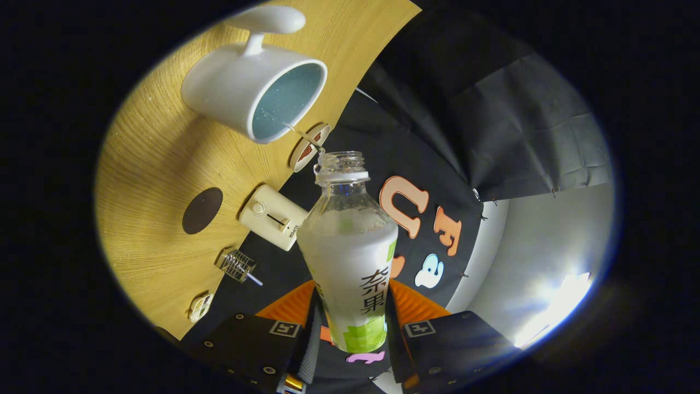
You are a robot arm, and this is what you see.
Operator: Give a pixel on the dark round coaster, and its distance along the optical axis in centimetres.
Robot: (202, 209), 18.1 cm
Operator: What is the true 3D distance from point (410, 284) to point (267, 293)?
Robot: approximately 73.1 cm
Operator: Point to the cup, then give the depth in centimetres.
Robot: (254, 90), 4.9 cm
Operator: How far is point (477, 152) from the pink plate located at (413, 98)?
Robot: The camera can't see the pink plate from here.
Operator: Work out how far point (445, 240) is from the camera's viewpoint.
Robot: approximately 104.1 cm
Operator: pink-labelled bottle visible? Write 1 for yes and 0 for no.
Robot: 0
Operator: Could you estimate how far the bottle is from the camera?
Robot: approximately 8.0 cm
